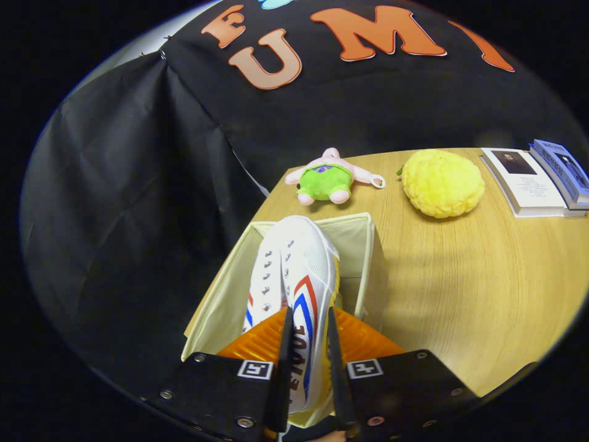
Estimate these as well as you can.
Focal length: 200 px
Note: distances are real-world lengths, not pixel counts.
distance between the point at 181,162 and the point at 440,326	105.9 cm
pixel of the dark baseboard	not found
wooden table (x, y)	465,289
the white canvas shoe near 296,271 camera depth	15.8 cm
